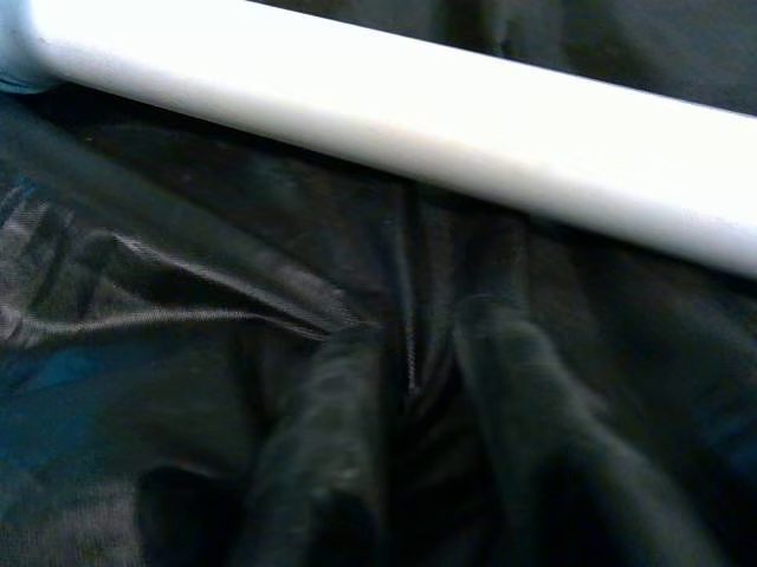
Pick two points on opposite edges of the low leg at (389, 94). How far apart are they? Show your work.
Real size ≈ 2.5 cm
Opposite edges: (371, 167), (404, 36)
Apparent size = √((404 - 371)² + (167 - 36)²) = 135 px
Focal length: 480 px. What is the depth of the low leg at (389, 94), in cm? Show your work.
Distance = focal length · real size / apparent size = 480 · 2.5 / 135 = 8.9 cm
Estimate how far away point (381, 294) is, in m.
0.099
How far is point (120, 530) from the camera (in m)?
0.068
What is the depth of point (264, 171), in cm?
11.7
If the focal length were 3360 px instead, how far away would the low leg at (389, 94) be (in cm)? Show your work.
Distance = focal length · real size / apparent size = 3360 · 2.5 / 135 = 62.2 cm
